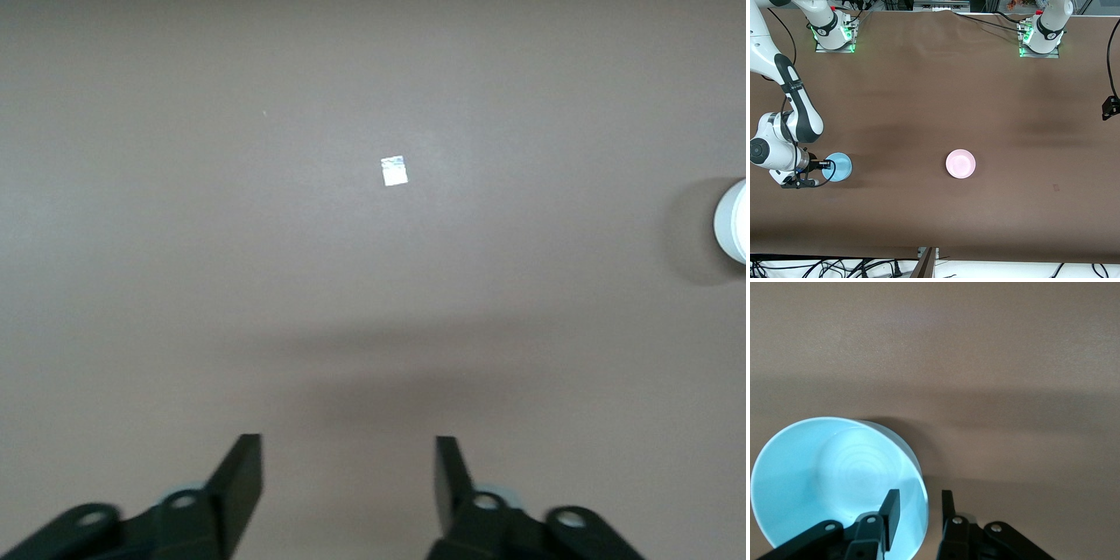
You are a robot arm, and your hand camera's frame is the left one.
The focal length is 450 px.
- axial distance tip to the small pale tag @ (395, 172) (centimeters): 36.2
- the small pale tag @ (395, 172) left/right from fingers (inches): 1.2 to the right
